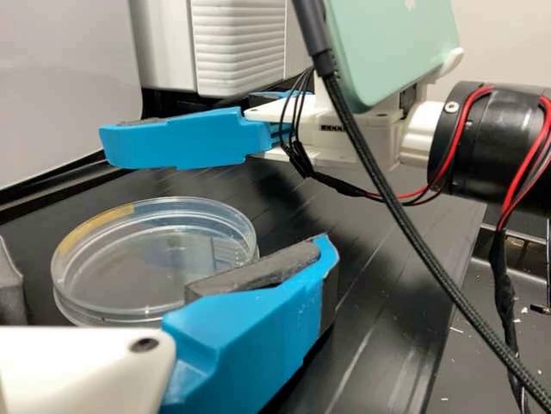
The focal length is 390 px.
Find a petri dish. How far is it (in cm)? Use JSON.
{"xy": [130, 267], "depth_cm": 18.3}
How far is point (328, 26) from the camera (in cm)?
11.9
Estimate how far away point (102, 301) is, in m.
0.164
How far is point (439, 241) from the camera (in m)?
0.231
